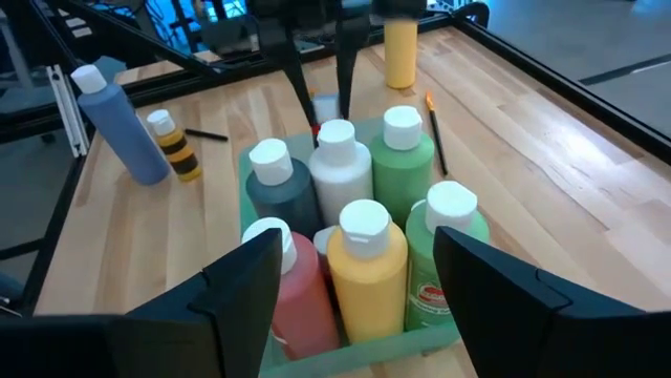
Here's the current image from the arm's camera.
**Question:** Suppose a fan blew on the blue bottle @ (103, 101) from the side that faces away from the centre of the picture. Which way would it get pushed, right or left?
A: right
B: left
**Answer:** A

**Question:** If something moved straight from the lens to each object at the same pace, which trip, to the blue bottle @ (103, 101) or the white cap @ (268, 155), would be slower?
A: the blue bottle
B: the white cap
**Answer:** A

**Question:** Fill the blank with left or right so the sentence is correct for the camera view: 'The gripper is not to the ___ of the white cap @ (268, 155).'
A: right
B: left
**Answer:** B

**Question:** In image pixels, stepping by dx = x of the blue bottle @ (103, 101) minus x of the green bottle @ (402, 147) moves you which way, right or left?
A: left
B: right
**Answer:** A

**Question:** With a gradient filter shading the lower part of the frame, which of the yellow bottle @ (367, 247) or the blue bottle @ (103, 101) receives heavier shading?
A: the yellow bottle
B: the blue bottle
**Answer:** A

**Question:** If the screen darkens row by row starting at the top, which of the green bottle @ (402, 147) or the yellow bottle @ (367, 247) goes dark first?
A: the yellow bottle
B: the green bottle
**Answer:** B

